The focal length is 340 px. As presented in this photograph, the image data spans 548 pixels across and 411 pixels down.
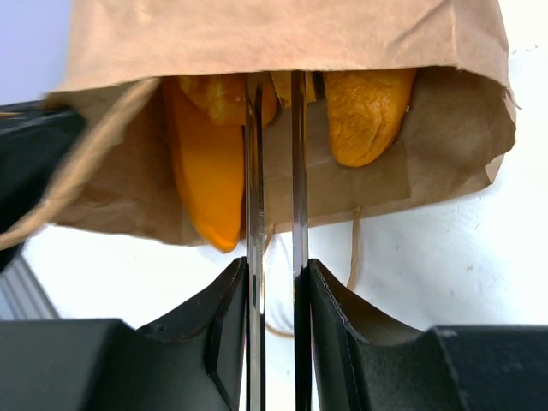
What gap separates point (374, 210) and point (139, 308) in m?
0.273

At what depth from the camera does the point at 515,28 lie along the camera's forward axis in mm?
202

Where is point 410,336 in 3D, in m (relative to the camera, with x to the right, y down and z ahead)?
(0.025, 0.024, 0.063)

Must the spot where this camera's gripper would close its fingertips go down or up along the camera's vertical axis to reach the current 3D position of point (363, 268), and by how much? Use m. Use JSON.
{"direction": "down", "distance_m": 0.022}

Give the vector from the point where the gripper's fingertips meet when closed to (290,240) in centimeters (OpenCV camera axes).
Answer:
(0.9, 0.5, 12.0)

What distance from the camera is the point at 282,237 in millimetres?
273

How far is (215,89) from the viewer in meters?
0.230

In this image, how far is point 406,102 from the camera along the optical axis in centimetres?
21.2

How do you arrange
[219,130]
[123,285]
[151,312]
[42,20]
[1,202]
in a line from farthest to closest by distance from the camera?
[42,20]
[123,285]
[151,312]
[219,130]
[1,202]

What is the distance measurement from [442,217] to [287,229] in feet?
0.375

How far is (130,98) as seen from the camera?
0.111 meters

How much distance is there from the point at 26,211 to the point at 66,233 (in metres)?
0.362

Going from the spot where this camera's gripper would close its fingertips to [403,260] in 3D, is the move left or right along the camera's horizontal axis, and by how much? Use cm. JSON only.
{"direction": "right", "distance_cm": 8.2}

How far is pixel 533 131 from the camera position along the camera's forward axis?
7.51 inches

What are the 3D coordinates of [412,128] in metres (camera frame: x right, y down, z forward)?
(0.087, -0.055, 0.223)

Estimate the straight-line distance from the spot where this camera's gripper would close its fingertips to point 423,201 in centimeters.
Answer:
11.8

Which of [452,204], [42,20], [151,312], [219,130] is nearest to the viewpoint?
[452,204]

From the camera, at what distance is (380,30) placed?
0.309 feet

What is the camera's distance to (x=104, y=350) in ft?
0.103

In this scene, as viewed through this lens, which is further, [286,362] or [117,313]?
[117,313]

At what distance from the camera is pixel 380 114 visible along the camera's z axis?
0.213 meters

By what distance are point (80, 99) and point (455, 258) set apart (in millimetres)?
215

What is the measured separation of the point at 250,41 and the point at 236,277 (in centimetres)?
7.7

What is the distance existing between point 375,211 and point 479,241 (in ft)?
0.217

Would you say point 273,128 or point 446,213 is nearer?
point 446,213

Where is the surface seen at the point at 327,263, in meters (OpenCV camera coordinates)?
(0.034, 0.039, 0.250)

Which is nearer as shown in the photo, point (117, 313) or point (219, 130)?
point (219, 130)
